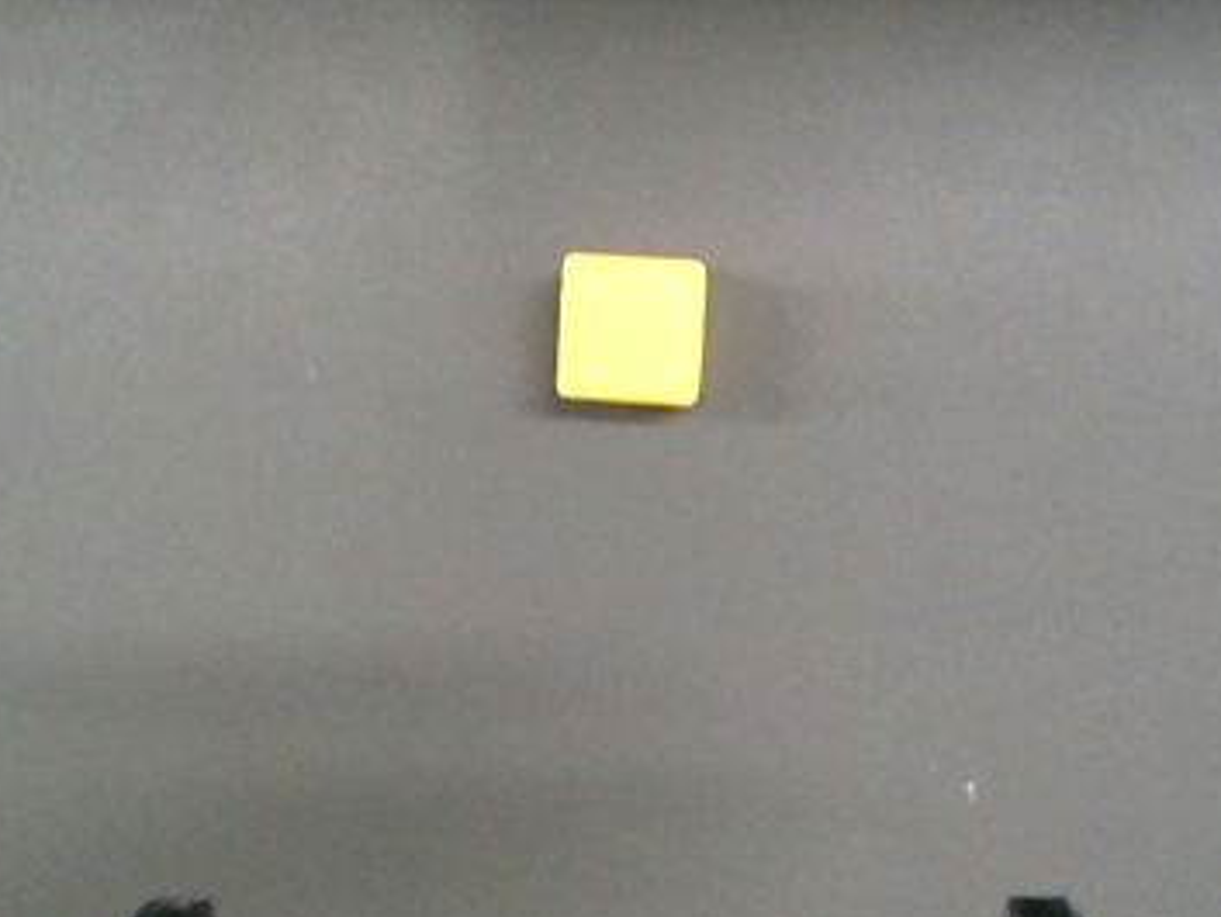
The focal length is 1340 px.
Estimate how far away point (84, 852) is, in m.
0.560
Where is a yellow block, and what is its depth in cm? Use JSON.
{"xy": [631, 309], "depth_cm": 47.0}
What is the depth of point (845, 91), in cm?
50.7
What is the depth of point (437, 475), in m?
0.533
